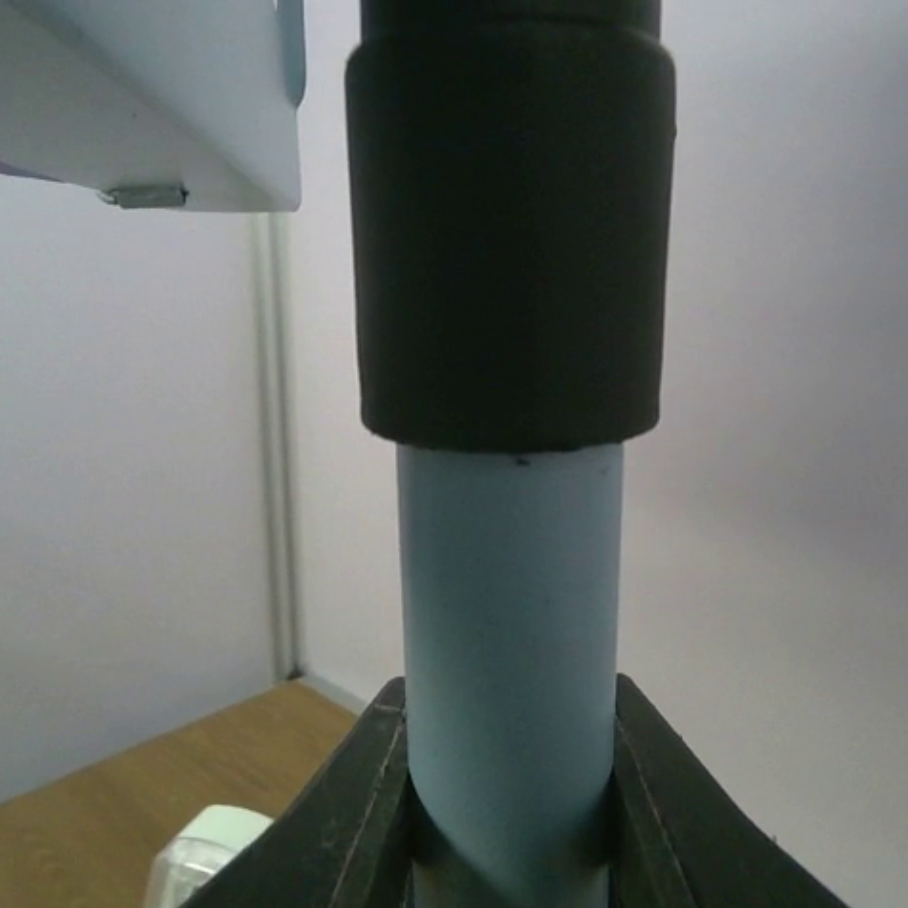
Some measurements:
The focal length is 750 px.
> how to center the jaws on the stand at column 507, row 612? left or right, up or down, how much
left by 0mm, up by 33mm
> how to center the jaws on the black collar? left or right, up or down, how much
left by 0mm, up by 63mm
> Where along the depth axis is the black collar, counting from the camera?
55mm
